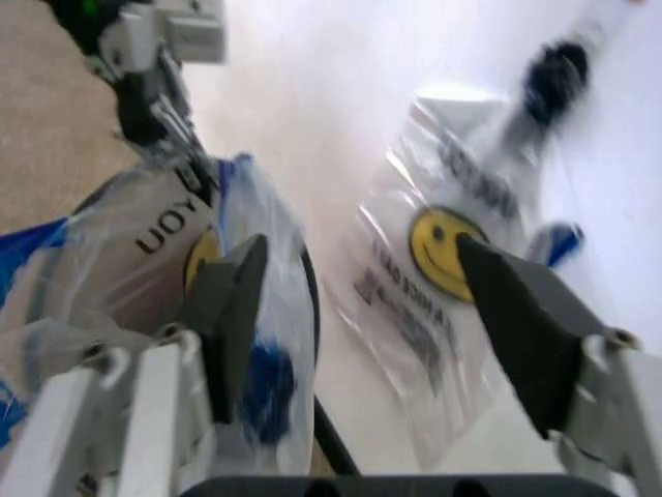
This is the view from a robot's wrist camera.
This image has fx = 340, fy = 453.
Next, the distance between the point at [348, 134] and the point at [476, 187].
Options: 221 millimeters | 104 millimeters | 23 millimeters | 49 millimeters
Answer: 221 millimeters
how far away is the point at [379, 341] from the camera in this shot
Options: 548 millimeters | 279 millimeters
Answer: 548 millimeters
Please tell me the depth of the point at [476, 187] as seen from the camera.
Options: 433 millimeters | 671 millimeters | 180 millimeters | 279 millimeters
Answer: 433 millimeters
